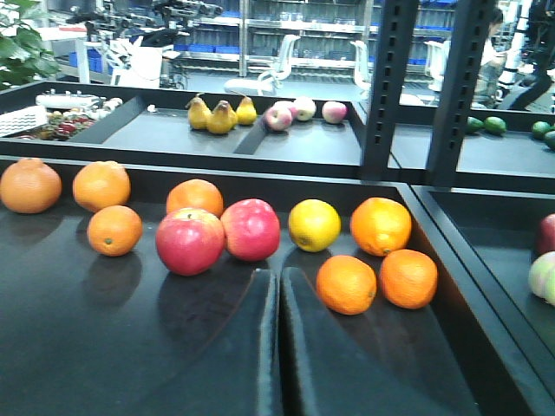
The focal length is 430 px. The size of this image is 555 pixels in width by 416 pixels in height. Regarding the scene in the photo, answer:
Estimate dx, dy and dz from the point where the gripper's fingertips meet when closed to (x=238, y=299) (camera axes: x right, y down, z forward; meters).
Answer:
(-0.050, 0.110, 0.455)

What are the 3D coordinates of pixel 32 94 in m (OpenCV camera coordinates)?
(-0.852, -0.355, 1.522)

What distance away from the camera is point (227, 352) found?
3.00 inches

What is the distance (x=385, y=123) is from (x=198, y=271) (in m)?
0.44

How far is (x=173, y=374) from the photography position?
1.478 ft

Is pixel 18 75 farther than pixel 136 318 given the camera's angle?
Yes

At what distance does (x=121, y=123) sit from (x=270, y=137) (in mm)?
471

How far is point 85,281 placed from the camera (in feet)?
1.95

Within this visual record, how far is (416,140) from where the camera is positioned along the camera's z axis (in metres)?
1.36

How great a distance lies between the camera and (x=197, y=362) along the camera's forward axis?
0.07 meters

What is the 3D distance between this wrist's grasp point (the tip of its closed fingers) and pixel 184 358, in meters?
0.40

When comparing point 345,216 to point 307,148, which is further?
point 307,148

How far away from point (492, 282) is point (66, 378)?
1.604ft

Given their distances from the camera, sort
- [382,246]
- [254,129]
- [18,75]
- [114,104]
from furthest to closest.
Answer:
[18,75], [114,104], [254,129], [382,246]

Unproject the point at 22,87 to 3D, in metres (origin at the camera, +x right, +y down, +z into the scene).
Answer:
(-0.862, -0.369, 1.481)

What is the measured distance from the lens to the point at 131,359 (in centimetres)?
46.8

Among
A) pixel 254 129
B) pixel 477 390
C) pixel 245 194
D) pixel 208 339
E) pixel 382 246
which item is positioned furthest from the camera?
pixel 254 129

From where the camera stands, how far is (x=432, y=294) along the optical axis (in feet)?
1.81

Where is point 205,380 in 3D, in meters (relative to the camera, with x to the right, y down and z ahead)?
(-0.011, 0.029, 0.067)

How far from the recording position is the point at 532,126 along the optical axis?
155.2 centimetres

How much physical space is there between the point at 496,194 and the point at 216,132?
2.647 feet

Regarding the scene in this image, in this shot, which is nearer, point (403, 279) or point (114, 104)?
point (403, 279)

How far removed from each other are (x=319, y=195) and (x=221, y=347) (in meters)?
0.75

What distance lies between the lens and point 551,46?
89.24 inches

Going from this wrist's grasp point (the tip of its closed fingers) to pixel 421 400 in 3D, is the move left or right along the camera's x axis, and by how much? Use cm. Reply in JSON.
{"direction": "right", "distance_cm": 2.1}

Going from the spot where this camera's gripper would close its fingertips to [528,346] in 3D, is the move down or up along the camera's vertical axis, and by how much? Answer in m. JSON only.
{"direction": "down", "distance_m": 0.118}

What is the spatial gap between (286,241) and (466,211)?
353mm
